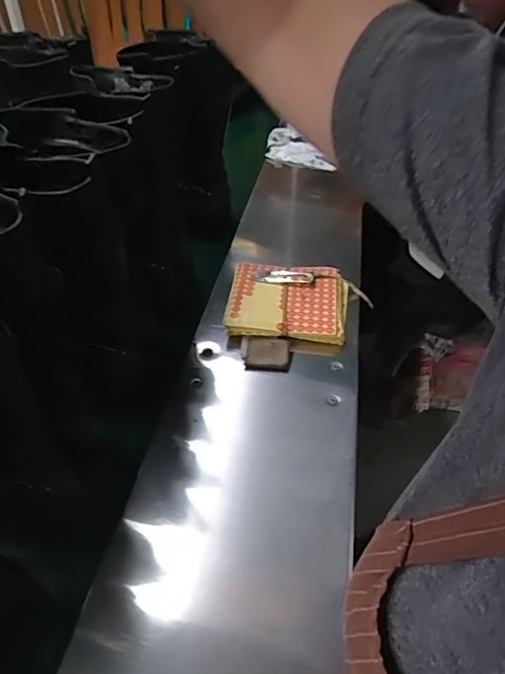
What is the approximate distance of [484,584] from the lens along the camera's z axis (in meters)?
0.219

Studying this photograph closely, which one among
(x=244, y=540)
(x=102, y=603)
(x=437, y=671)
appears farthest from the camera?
(x=244, y=540)

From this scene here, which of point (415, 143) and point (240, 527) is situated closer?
point (415, 143)

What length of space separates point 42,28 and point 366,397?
5.412 ft

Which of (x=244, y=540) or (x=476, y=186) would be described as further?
(x=244, y=540)

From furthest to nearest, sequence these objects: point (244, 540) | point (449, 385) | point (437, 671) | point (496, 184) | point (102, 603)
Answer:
point (449, 385) > point (244, 540) > point (102, 603) > point (437, 671) > point (496, 184)

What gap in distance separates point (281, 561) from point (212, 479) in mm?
192

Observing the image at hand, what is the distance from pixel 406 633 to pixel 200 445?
0.737 metres

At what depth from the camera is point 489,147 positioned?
209 mm

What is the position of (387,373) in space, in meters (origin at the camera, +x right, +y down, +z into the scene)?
(0.383, 0.105, 1.375)

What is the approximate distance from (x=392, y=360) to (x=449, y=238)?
3.807ft

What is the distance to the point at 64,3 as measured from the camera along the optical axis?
61.49 inches

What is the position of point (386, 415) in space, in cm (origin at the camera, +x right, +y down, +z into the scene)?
(39.3, 23.0, 142.0)

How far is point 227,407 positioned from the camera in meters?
1.006

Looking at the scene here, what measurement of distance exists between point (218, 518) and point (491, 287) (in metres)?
0.734

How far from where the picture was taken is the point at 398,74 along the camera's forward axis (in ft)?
0.742

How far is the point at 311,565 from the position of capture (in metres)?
0.862

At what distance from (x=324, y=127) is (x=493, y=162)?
9.4 centimetres

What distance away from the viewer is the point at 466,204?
0.221 m

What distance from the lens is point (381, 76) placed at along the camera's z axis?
0.227 m

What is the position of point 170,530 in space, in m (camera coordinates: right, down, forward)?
(-0.142, 0.338, 0.844)

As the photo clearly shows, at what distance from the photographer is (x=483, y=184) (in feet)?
0.685

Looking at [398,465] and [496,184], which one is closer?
[496,184]
